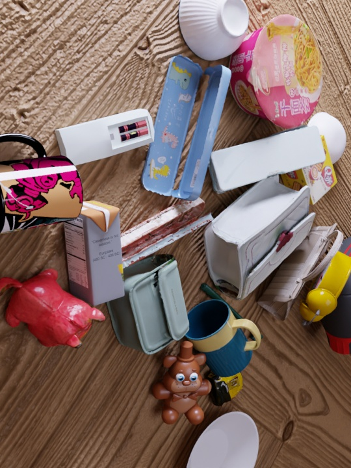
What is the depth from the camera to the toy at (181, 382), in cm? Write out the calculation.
Opposite edges: (189, 341), (189, 422)
Real size across the line of sight: about 12.7 cm
Size in the image = 422 - 341 = 81 px
Focal length: about 600 px
Distance = focal length * real size / size in the image = 600 * 12.7 / 81 = 94.1 cm
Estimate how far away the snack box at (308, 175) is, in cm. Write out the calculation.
Opposite edges: (281, 183), (326, 139)
Real size across the line of sight: about 11.5 cm
Size in the image = sqrt((326 - 281)^2 + (183 - 139)^2) = 63 px
Distance = focal length * real size / size in the image = 600 * 11.5 / 63 = 109.5 cm
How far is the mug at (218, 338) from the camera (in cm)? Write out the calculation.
Opposite edges: (187, 314), (250, 360)
Real size across the line of sight: about 12.6 cm
Size in the image = sqrt((250 - 187)^2 + (360 - 314)^2) = 78 px
Distance = focal length * real size / size in the image = 600 * 12.6 / 78 = 96.9 cm
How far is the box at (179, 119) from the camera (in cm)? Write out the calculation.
Opposite edges: (198, 64), (166, 196)
Real size across the line of sight: about 19.9 cm
Size in the image = sqrt((198 - 166)^2 + (196 - 64)^2) = 136 px
Distance = focal length * real size / size in the image = 600 * 19.9 / 136 = 87.8 cm
